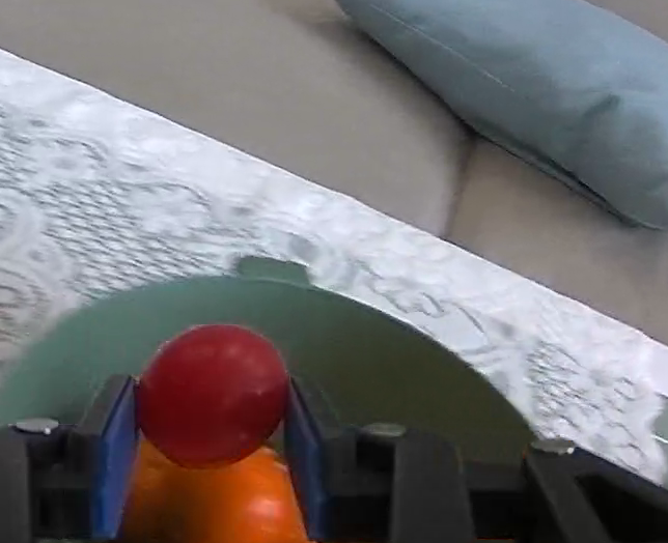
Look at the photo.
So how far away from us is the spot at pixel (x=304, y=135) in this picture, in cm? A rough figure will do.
about 62 centimetres

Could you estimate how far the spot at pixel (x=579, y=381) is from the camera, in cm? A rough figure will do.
about 47 centimetres

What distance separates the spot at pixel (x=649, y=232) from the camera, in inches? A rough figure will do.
about 27 inches

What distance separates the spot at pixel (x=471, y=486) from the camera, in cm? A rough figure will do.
about 9 centimetres

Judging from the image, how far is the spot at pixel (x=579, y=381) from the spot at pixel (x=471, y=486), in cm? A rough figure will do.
about 40 centimetres

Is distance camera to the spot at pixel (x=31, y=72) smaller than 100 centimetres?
yep

